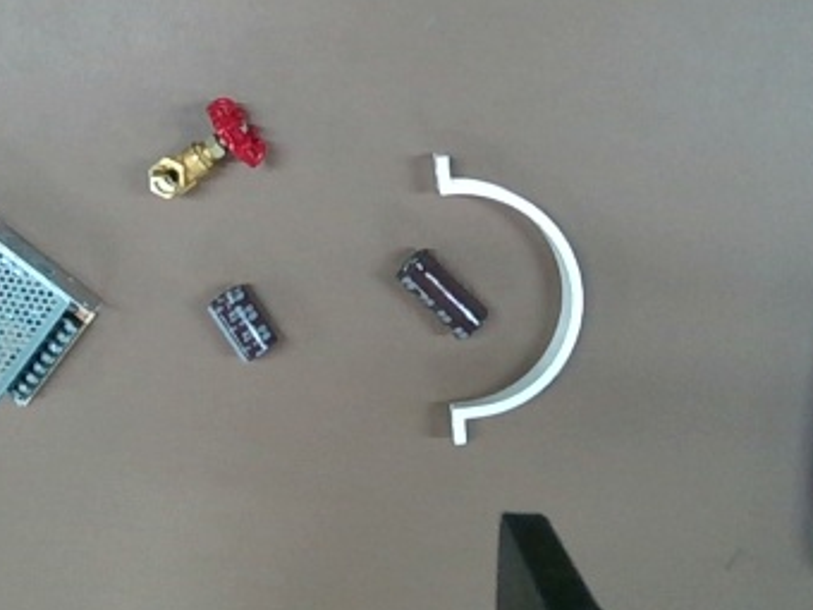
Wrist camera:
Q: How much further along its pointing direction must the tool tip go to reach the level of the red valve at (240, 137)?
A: 43.8 centimeters
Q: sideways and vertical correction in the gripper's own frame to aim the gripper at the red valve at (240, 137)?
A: Left 1.7 centimeters / up 7.2 centimeters
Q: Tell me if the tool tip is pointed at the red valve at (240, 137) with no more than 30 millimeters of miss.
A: No
